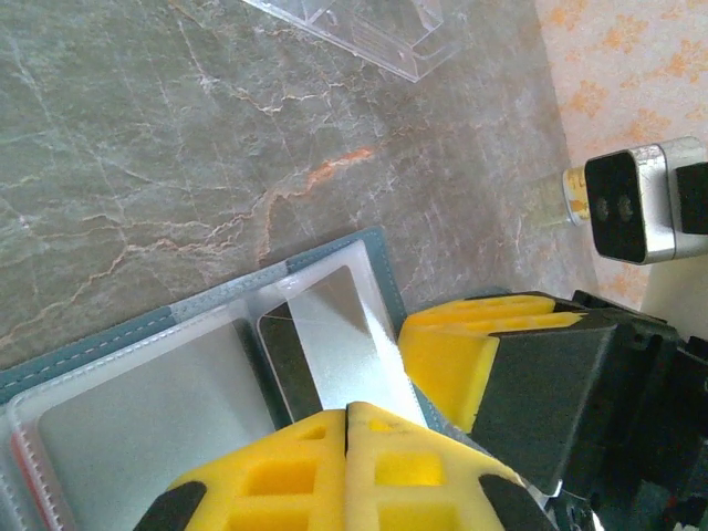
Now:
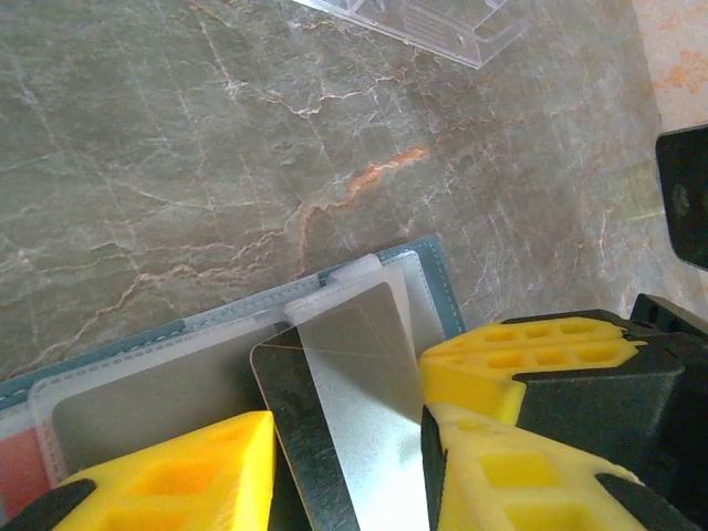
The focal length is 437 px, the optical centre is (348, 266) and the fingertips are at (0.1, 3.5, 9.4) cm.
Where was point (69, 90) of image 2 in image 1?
[62, 73]
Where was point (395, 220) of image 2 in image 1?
[346, 211]
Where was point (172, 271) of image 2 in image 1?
[155, 244]
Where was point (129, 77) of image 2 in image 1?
[116, 66]
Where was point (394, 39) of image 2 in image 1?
[344, 50]
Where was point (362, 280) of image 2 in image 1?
[328, 262]
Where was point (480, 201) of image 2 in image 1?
[417, 200]
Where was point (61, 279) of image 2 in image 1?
[58, 245]
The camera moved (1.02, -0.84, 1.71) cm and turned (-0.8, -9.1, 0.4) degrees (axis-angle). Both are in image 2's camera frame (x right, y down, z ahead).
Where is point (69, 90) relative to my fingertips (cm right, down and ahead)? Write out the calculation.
In image 1: (62, 73)
Lens distortion: small
With the camera's turn undone = (62, 73) rotated by (0.8, 9.1, -0.4) degrees = (150, 84)
Parallax in x = 150 - 69 = 81 px
Pixels from centre = 150 - 348 = -198 px
Depth = (focal length * move right - pixels from centre * move ahead) / parallax = (437 * 1.02 - (-198) * 1.71) / 81 = (445.74 - (-338.58)) / 81 = 784.32 / 81 = 9.7 cm
Right of the camera = (x - centre x) * depth / focal length = (69 - 348) * 9.7 / 437 = -6.2 cm
Down from the camera = (y - centre y) * depth / focal length = (90 - 266) * 9.7 / 437 = -3.9 cm
From the fingertips = (right, down, depth) - fingertips = (-6.2, -3.9, 9.7) - (0.1, 3.5, 9.4) = (-6.3, -7.4, 0.3) cm
Between the fingers? no
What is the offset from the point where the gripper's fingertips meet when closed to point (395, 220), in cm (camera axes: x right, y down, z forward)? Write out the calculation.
In image 1: (346, 211)
Lens distortion: small
With the camera's turn undone = (346, 211) rotated by (0.8, 9.1, -0.4) degrees = (416, 204)
Parallax in x = 416 - 395 = 21 px
Pixels from centre = 416 - 348 = 68 px
Depth = (focal length * move right - pixels from centre * move ahead) / parallax = (437 * 1.02 - 68 * 1.71) / 21 = (445.74 - 116.28) / 21 = 329.46 / 21 = 15.7 cm
Right of the camera = (x - centre x) * depth / focal length = (395 - 348) * 15.7 / 437 = 1.7 cm
Down from the camera = (y - centre y) * depth / focal length = (220 - 266) * 15.7 / 437 = -1.7 cm
From the fingertips = (right, down, depth) - fingertips = (1.7, -1.7, 15.7) - (0.1, 3.5, 9.4) = (1.6, -5.2, 6.3) cm
Between the fingers? no
